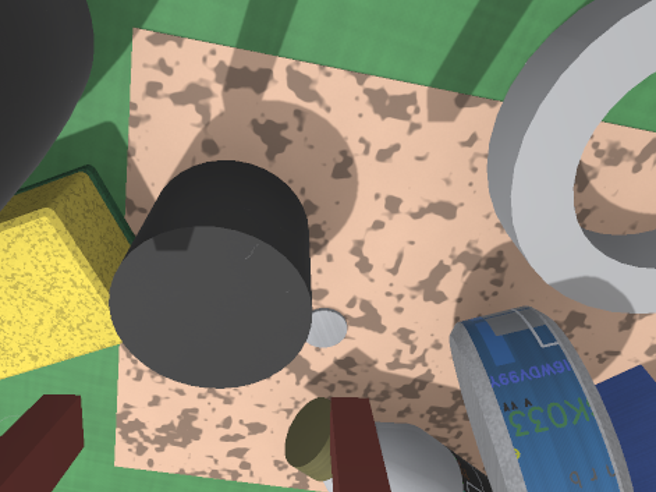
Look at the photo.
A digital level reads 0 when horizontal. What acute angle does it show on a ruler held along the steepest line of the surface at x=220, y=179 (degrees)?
90
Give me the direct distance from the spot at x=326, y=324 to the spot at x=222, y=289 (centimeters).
8.0
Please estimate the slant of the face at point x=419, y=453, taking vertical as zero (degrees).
5
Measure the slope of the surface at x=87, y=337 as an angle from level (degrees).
0
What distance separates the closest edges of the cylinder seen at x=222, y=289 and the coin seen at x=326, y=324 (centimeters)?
1.9
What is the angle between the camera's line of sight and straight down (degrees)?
31
